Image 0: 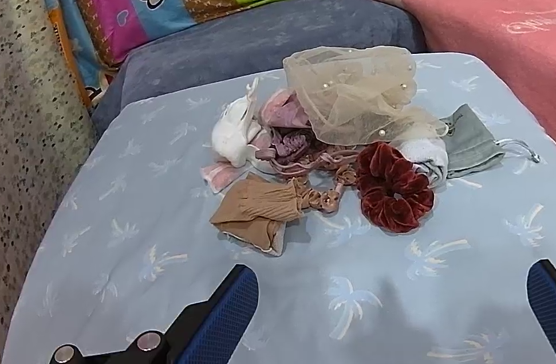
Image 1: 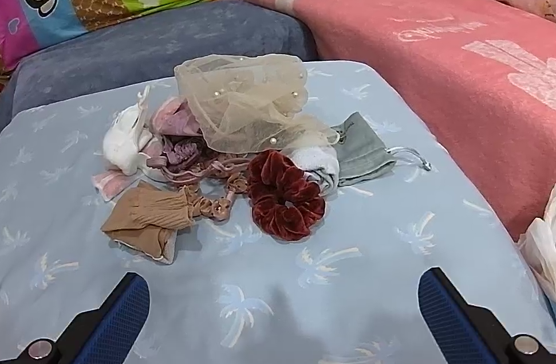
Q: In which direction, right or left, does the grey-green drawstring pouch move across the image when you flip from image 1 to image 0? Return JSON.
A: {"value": "right"}
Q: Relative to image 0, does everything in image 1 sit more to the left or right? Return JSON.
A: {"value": "left"}
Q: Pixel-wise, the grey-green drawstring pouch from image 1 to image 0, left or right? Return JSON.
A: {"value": "right"}
